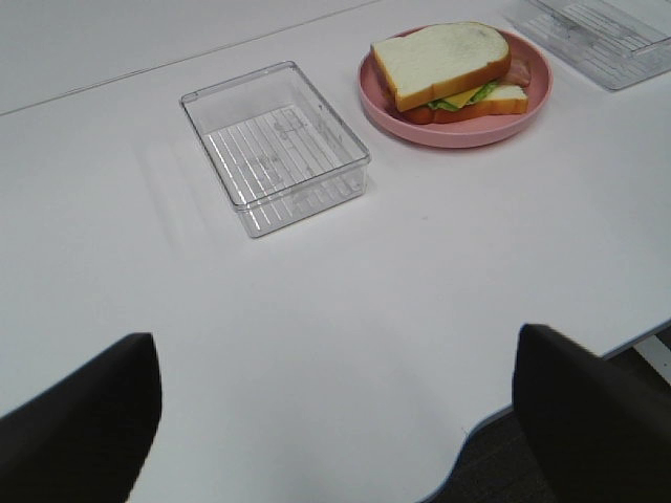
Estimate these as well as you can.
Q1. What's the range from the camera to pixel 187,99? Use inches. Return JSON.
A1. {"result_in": 21.5}

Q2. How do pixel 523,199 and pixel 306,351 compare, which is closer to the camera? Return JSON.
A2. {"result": "pixel 306,351"}

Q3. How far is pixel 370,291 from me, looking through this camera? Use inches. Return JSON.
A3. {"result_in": 16.8}

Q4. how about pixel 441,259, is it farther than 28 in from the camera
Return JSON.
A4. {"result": false}

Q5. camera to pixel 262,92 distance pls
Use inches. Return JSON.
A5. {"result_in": 22.9}

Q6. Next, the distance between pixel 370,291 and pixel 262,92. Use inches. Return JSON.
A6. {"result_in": 11.0}

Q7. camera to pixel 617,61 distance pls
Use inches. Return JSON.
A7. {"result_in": 24.0}

